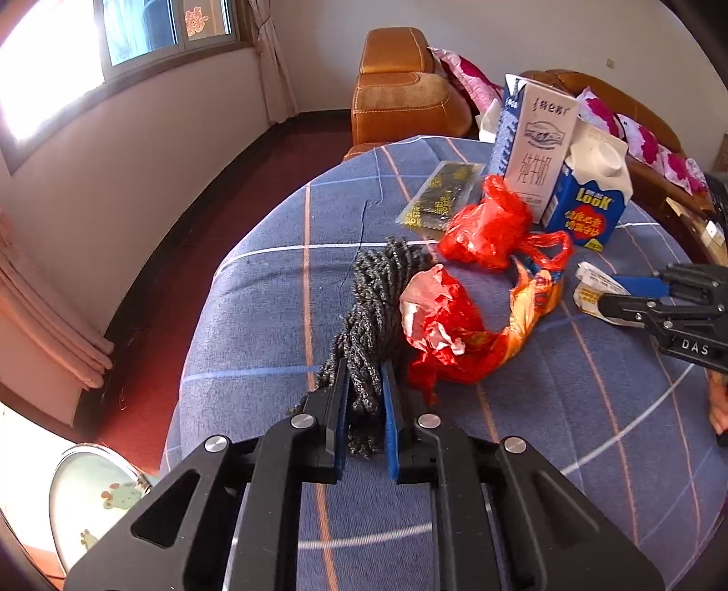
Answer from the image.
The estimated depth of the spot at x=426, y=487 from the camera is 111mm.
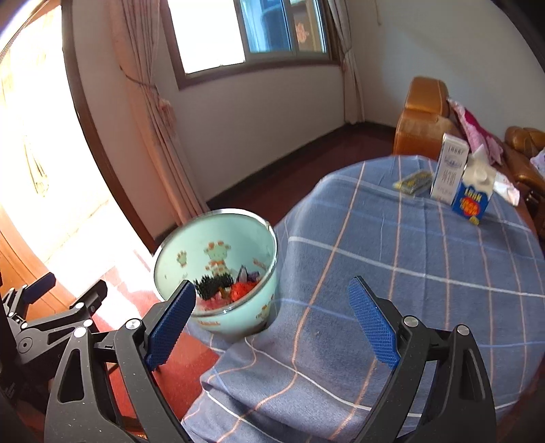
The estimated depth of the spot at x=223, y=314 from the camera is 257mm.
